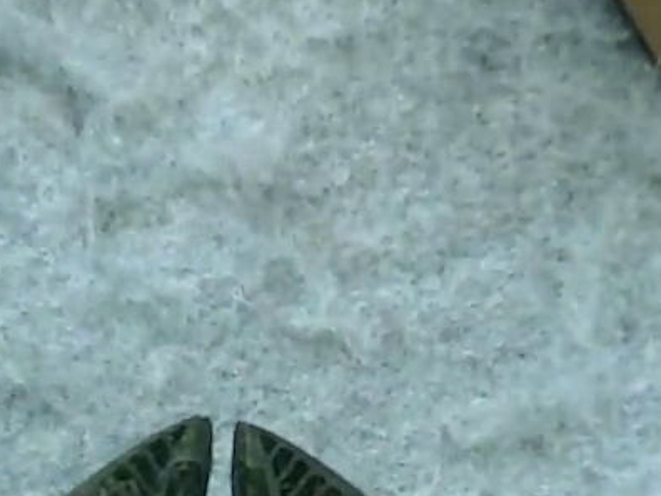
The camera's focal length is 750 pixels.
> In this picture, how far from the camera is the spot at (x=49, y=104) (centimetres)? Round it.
Close to 15cm.
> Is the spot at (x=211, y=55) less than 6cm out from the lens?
no
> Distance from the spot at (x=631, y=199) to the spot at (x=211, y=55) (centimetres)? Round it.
Looks like 8cm.
